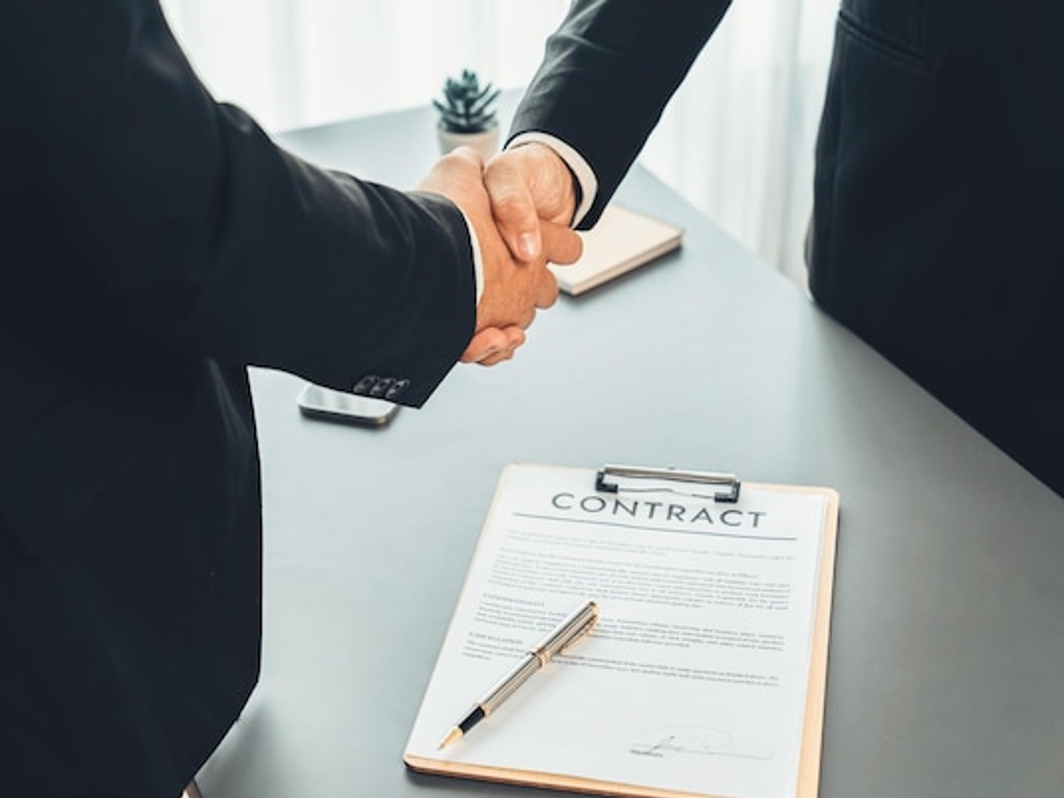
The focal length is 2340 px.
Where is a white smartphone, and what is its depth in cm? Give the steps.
Position in the image: (344, 407)
Opposite edges: (296, 398), (394, 415)
Size in pixels = sqrt((394 - 296)**2 + (415 - 398)**2) = 99 px
True size ~ 7.1 cm
Distance from the camera = focal length * true size / size in pixels = 2340 * 7.1 / 99 = 167.8 cm
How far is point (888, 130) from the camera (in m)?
1.72
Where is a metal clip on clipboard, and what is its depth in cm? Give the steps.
Position in the image: (665, 473)
Opposite edges: (596, 477), (739, 487)
Size in pixels = sqrt((739 - 596)**2 + (487 - 477)**2) = 143 px
True size ~ 9.5 cm
Distance from the camera = focal length * true size / size in pixels = 2340 * 9.5 / 143 = 155.5 cm
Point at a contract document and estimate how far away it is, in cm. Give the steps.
Position in the image: (652, 644)
Opposite edges: (437, 660), (826, 632)
Size in pixels = sqrt((826 - 437)**2 + (660 - 632)**2) = 390 px
True size ~ 23.5 cm
Distance from the camera = focal length * true size / size in pixels = 2340 * 23.5 / 390 = 141.0 cm
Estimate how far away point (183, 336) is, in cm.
127.5
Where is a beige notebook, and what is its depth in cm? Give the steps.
Position in the image: (618, 249)
Opposite edges: (556, 278), (665, 223)
Size in pixels = sqrt((665 - 556)**2 + (278 - 223)**2) = 122 px
True size ~ 9.7 cm
Distance from the camera = focal length * true size / size in pixels = 2340 * 9.7 / 122 = 186.0 cm
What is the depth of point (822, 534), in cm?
148.0
